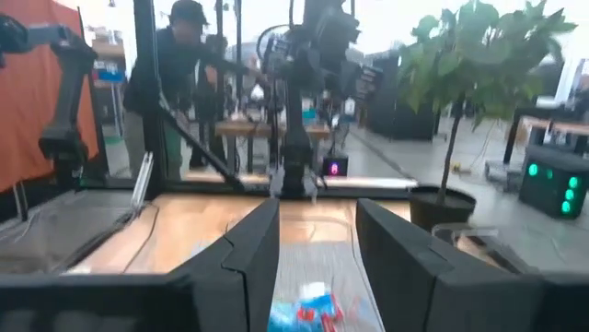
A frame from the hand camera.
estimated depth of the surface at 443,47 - 16.9 inches
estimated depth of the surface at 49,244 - 18.1 inches
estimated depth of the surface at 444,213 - 20.7 inches
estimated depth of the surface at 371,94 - 18.8 inches
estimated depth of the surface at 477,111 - 18.7 inches
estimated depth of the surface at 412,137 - 182.1 inches
